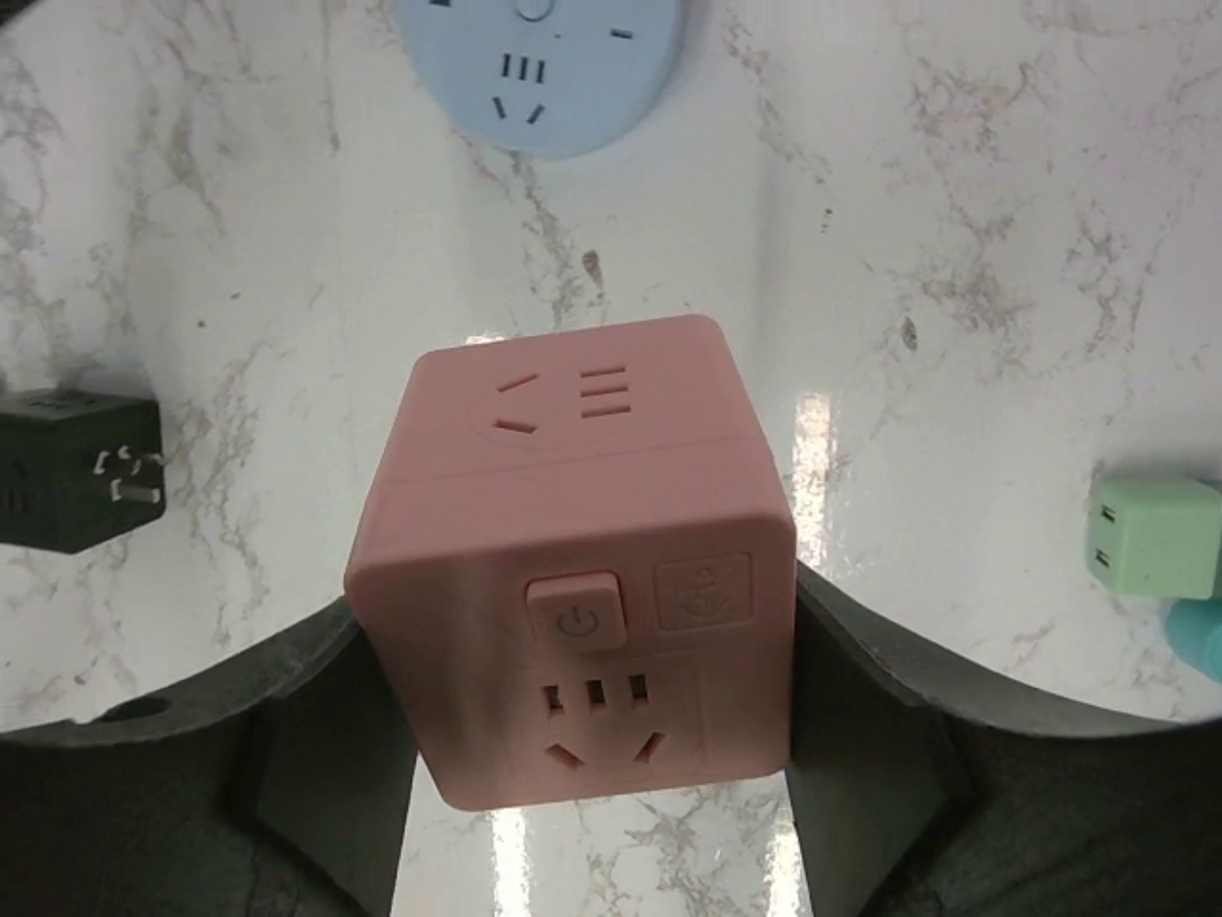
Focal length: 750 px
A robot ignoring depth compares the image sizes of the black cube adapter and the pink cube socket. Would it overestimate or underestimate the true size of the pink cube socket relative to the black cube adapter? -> overestimate
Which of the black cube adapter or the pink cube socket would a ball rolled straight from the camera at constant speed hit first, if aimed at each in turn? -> the pink cube socket
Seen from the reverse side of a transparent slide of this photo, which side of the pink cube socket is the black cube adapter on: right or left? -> right
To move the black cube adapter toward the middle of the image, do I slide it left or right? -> right
